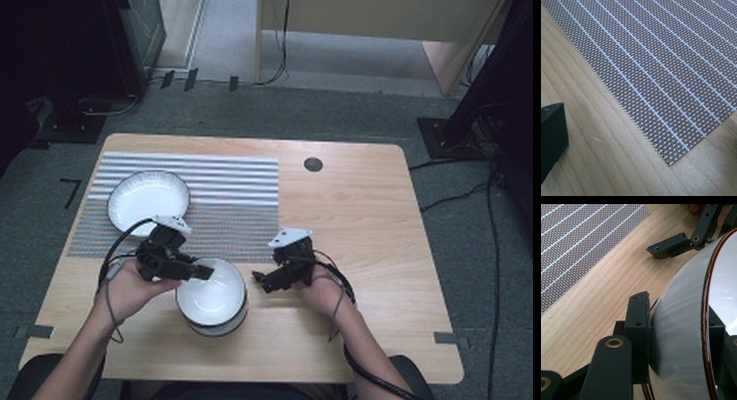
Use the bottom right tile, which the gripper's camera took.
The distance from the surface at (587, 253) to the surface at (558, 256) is one inch.
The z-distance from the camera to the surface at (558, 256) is seven inches.
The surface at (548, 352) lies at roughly six inches from the camera.
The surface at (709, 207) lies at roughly seven inches from the camera.
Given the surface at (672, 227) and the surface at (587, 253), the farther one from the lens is the surface at (672, 227).
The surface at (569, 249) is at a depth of eight inches.
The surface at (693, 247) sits seven inches from the camera.
